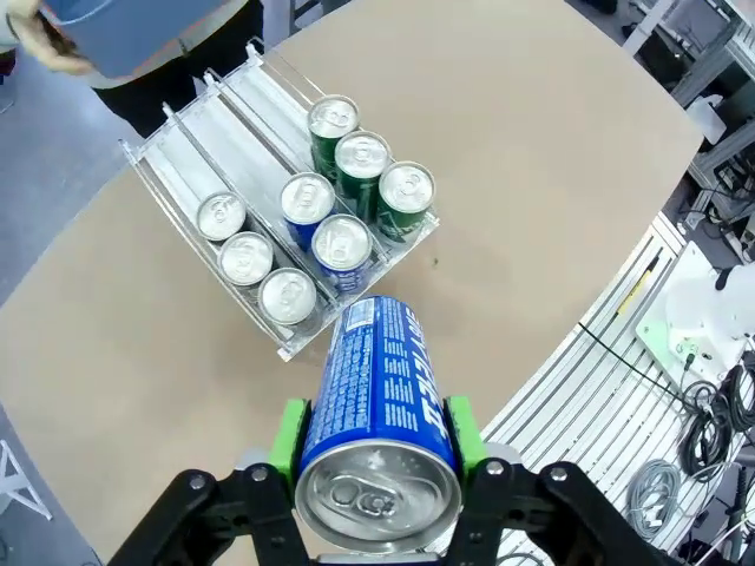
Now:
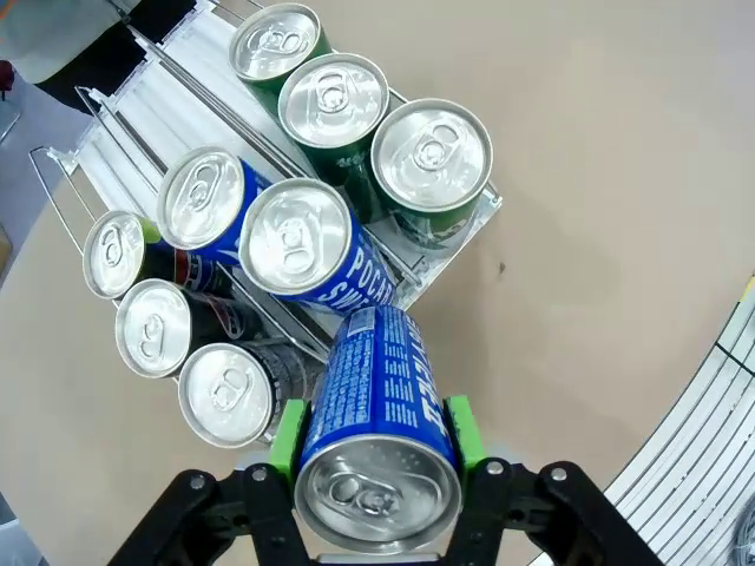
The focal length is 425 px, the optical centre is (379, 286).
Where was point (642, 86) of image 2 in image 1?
[541, 157]
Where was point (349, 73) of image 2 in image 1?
[371, 142]
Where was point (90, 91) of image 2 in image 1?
[164, 106]
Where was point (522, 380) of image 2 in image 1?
[444, 330]
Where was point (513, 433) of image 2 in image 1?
[438, 364]
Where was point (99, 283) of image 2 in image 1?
[205, 230]
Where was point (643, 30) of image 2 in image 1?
[551, 118]
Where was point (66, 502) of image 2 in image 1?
[88, 421]
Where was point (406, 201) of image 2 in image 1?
[394, 206]
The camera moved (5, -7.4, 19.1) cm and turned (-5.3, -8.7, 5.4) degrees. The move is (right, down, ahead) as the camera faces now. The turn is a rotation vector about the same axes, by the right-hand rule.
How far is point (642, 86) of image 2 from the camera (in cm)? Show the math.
Same point in image 1: (541, 157)
Lens distortion: too large to triangulate
Depth by eye: about 30.4 cm
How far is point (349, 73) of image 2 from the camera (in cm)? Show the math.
Same point in image 1: (371, 142)
Lens distortion: too large to triangulate
Depth by eye: about 18.4 cm
